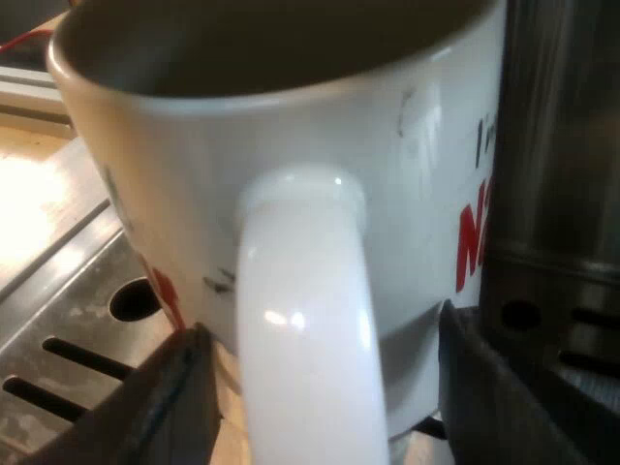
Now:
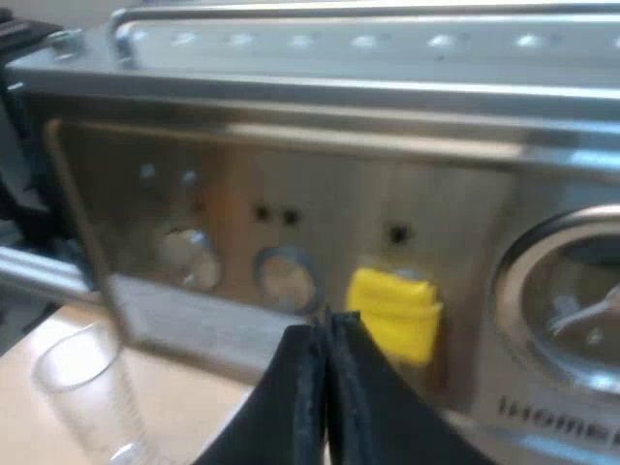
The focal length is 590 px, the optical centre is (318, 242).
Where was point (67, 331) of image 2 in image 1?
out of view
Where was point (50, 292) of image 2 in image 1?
out of view
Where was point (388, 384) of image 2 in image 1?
on the gripper
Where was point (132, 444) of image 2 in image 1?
out of view
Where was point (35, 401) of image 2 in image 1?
out of view
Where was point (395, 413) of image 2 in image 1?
on the gripper
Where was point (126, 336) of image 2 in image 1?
out of view
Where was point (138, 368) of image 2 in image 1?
out of view
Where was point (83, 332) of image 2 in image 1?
out of view
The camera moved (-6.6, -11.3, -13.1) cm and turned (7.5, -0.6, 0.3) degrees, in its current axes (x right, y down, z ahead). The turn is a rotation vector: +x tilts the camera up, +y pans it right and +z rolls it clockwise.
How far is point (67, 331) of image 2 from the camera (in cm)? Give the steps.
Same point in image 1: out of view, so can't triangulate
Depth ≈ 57.8 cm
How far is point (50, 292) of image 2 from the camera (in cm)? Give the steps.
Same point in image 1: out of view, so can't triangulate
Depth ≈ 61.1 cm
